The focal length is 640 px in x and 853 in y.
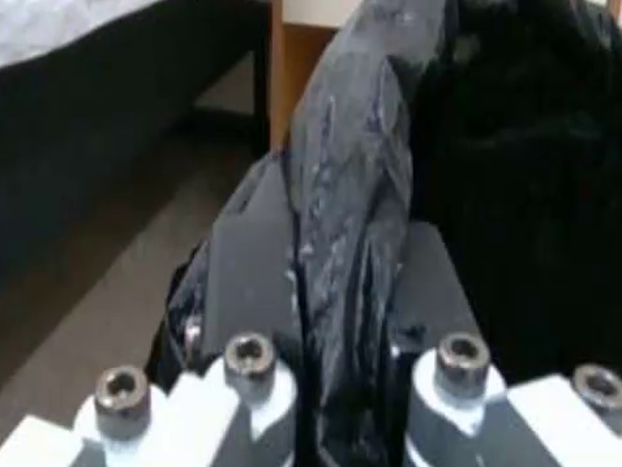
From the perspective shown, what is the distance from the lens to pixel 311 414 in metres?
0.096

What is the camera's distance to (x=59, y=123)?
1.817 feet

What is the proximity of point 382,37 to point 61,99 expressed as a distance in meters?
0.486

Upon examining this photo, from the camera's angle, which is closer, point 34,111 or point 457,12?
point 457,12

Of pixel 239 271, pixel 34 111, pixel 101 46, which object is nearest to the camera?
pixel 239 271

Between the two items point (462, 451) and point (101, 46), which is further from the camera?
point (101, 46)

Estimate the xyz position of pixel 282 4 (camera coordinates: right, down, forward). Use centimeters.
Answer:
(-3.9, -22.1, 80.8)

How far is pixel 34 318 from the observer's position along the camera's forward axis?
81.4 cm

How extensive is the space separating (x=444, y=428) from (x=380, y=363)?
1.5 centimetres

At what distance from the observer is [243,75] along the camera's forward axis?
128.1 cm

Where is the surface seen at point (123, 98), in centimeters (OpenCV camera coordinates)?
(-20.1, -10.8, 65.9)

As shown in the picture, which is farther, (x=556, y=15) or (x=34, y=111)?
(x=34, y=111)

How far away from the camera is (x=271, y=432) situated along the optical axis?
8.6 cm

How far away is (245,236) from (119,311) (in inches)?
30.23

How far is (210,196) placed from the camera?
43.92 inches

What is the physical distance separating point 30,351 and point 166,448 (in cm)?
77.2

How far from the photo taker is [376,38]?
0.132m

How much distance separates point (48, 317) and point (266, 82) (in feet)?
1.896

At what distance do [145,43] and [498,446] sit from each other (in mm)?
668

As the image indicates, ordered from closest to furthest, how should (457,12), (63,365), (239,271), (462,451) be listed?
(462,451), (239,271), (457,12), (63,365)

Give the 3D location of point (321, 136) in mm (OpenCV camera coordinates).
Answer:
(2, -14, 120)

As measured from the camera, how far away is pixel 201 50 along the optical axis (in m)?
0.848

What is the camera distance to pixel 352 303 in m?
0.100
